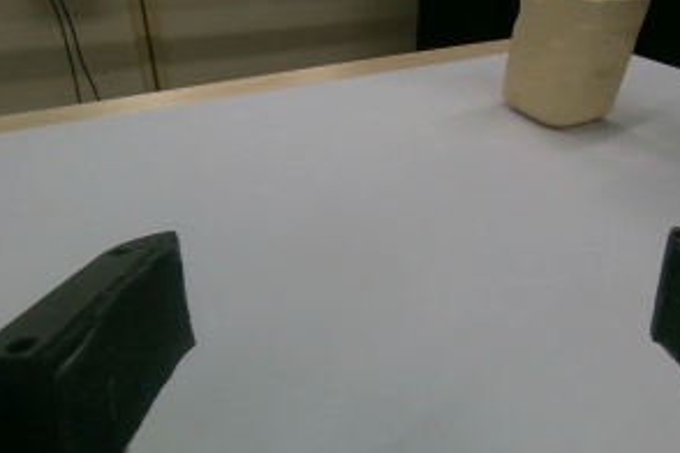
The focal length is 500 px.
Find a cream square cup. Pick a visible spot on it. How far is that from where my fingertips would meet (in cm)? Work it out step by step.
Where the fingertips would meet: at (416, 246), depth ≈ 11.2 cm
Cream square cup: at (577, 28), depth ≈ 38.3 cm
Forward = object depth - fingertip depth = 38.3 - 11.2 = 27.1 cm
Right of the fingertips ≈ 15.0 cm
Down from the fingertips ≈ -15.1 cm
Distance = sqrt(forward^2 + right^2 + down^2) = sqrt(27.1^2 + 15.0^2 + (-15.1)^2) = 34.5 cm
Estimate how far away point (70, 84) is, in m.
1.303
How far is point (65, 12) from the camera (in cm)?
122.2
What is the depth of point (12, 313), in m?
0.221
